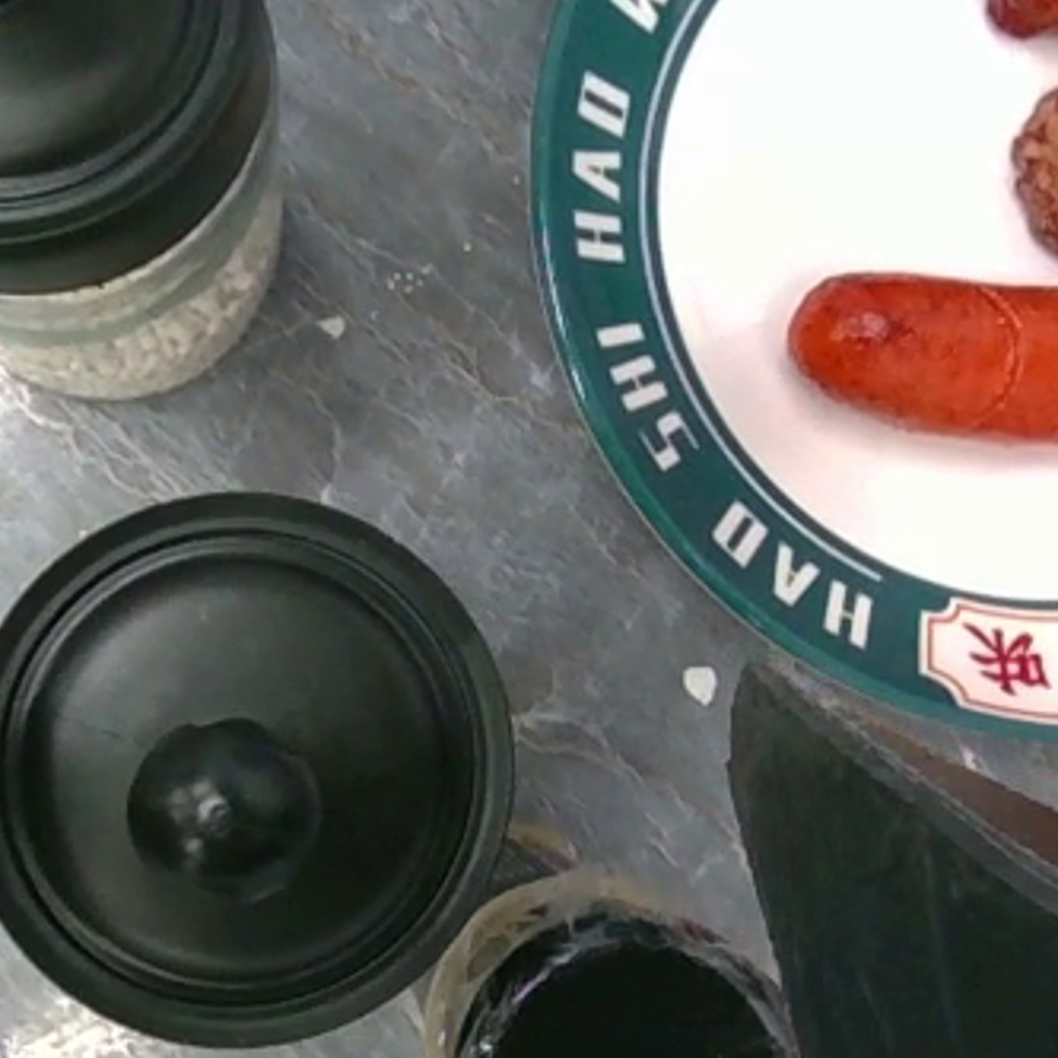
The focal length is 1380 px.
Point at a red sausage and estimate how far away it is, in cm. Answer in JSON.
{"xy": [1050, 347], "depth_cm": 23.6}
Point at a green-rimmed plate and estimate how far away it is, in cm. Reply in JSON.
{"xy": [910, 246], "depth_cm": 26.4}
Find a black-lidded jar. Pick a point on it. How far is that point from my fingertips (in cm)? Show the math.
Where the fingertips would meet: pixel (332, 693), depth ≈ 14.9 cm
Black-lidded jar: pixel (227, 770), depth ≈ 11.3 cm
Forward = object depth - fingertip depth = 11.3 - 14.9 = -3.6 cm
Right of the fingertips ≈ -0.8 cm
Down from the fingertips ≈ 0.2 cm
Total distance = sqrt(forward^2 + right^2 + down^2) = sqrt((-3.6)^2 + (-0.8)^2 + 0.2^2) = 3.7 cm
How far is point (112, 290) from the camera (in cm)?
17.9
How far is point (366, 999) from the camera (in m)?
0.149
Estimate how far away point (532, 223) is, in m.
0.244
